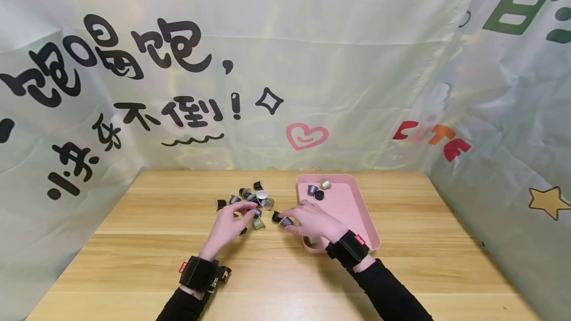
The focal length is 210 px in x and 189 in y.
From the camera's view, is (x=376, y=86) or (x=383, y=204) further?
(x=383, y=204)

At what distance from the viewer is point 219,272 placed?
41.0cm

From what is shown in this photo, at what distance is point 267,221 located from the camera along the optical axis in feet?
1.90

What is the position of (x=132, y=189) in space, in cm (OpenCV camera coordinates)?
(-47.9, 10.4, 67.1)

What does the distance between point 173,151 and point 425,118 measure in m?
0.77

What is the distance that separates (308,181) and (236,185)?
24.4 centimetres

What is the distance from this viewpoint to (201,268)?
379 mm

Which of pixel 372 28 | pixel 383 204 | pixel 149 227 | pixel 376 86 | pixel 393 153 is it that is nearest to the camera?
pixel 372 28

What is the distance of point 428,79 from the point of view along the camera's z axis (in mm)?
492

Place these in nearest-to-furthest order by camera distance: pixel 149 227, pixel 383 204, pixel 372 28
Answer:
pixel 372 28
pixel 149 227
pixel 383 204

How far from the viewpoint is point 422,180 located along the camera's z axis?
2.354 feet

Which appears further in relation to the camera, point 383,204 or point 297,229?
point 383,204

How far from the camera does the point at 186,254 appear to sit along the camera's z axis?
503 mm

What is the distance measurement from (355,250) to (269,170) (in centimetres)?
44.0

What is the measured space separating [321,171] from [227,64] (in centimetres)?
49.3

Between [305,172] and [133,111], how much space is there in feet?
1.84

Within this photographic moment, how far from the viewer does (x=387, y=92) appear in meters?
0.51

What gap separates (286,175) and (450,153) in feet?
1.65

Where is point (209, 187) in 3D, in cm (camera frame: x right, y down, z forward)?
(-23.9, 9.9, 68.8)

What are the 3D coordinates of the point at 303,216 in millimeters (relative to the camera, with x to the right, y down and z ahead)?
(47, 134, 450)

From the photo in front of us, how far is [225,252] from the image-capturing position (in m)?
0.51

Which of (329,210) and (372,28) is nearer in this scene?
(372,28)

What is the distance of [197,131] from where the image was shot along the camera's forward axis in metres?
0.61
